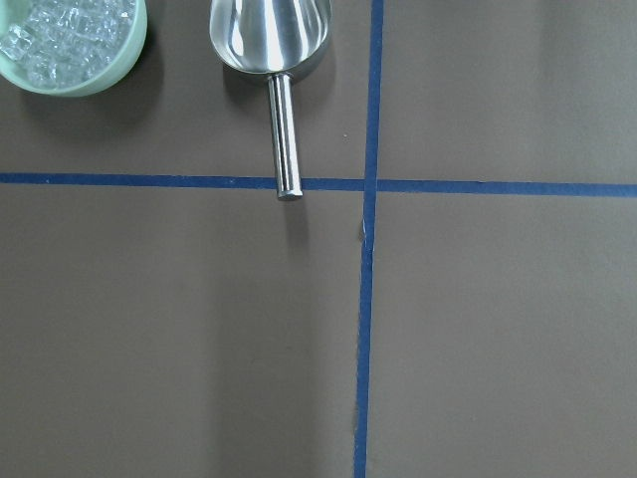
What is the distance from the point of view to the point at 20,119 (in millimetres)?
415

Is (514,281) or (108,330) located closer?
(514,281)

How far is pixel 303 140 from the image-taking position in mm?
387

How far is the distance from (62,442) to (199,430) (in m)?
0.125

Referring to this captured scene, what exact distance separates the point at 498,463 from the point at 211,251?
288 mm

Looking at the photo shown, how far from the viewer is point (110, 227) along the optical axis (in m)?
0.403

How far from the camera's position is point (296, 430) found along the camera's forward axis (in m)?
0.380

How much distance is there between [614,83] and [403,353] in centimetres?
27.3

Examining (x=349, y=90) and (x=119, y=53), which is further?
(x=349, y=90)

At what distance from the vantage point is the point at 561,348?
0.361 metres

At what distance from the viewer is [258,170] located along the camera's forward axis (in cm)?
39.1

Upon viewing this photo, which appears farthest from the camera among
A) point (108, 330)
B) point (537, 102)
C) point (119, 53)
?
point (108, 330)

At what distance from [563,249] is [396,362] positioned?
160 mm

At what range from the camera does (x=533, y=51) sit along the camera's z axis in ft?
1.215

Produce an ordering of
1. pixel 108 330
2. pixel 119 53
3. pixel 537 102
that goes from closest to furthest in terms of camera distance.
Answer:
1. pixel 119 53
2. pixel 537 102
3. pixel 108 330

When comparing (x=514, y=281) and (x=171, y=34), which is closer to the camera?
(x=514, y=281)

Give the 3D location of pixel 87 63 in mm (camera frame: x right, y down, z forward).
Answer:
(-187, -140, 369)

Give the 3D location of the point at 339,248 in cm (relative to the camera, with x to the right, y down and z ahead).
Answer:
(1.7, 0.9, 38.2)

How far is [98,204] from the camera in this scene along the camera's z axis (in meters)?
0.405

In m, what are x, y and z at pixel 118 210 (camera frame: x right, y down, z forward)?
(-0.176, -0.024, 0.402)

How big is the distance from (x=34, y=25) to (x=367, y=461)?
1.474 feet

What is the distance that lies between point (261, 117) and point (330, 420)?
26.0 centimetres

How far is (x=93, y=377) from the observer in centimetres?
40.0
